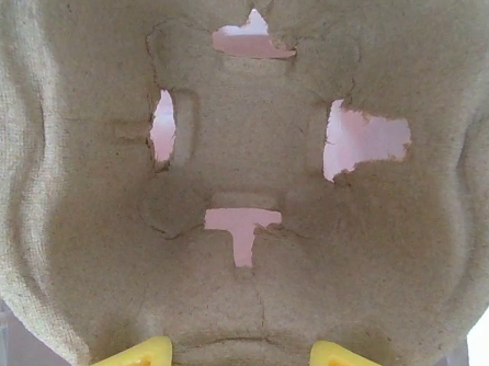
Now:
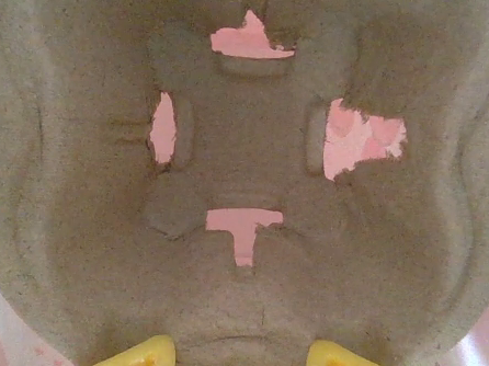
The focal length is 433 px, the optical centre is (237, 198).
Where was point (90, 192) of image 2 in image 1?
moved
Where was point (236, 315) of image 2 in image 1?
moved
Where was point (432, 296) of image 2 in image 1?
moved
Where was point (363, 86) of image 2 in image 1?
moved
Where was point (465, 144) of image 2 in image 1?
moved
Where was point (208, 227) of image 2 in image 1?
moved
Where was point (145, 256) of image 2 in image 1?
moved
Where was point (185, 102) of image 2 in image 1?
moved
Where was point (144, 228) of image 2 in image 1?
moved
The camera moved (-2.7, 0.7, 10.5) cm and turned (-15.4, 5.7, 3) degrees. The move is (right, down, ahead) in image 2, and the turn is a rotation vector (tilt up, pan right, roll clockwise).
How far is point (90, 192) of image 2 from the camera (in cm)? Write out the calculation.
In image 1: it moved, so can't triangulate
Depth ≈ 9.3 cm
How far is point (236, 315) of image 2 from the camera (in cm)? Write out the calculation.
In image 1: it moved, so can't triangulate
Depth ≈ 9.2 cm
